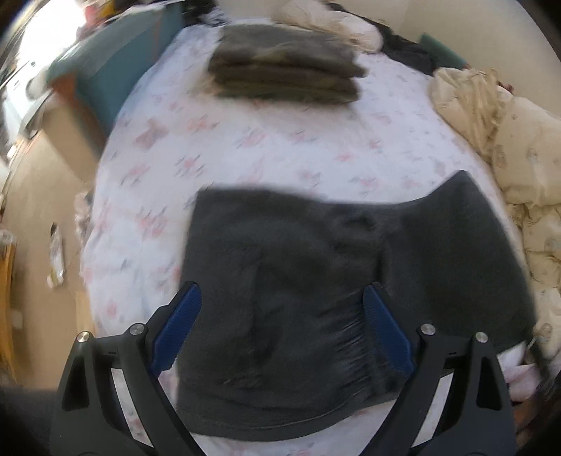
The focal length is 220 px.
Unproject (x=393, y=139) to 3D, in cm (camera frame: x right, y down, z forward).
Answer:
(24.1, -18.6, 39.5)

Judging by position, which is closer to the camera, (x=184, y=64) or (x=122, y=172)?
(x=122, y=172)

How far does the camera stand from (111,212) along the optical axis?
24.6cm

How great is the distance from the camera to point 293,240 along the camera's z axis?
0.653ft

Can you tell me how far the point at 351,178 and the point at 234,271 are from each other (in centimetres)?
24.3

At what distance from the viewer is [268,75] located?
1.010 feet

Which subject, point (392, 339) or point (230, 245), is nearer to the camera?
point (392, 339)

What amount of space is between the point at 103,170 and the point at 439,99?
96.3cm

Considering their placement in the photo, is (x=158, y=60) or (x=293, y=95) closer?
(x=293, y=95)

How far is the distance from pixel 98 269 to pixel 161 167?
0.592 feet

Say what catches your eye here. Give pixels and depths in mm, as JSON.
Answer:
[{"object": "bed", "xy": [281, 140], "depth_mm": 346}]

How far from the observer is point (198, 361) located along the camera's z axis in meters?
0.166

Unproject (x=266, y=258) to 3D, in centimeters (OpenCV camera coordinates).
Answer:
(-1.4, 2.9, 19.5)

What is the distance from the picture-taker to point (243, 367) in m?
0.168

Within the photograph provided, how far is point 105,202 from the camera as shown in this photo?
0.819 feet

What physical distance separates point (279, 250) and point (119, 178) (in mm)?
285

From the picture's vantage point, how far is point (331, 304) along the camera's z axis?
195mm

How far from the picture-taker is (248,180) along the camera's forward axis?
1.000 ft
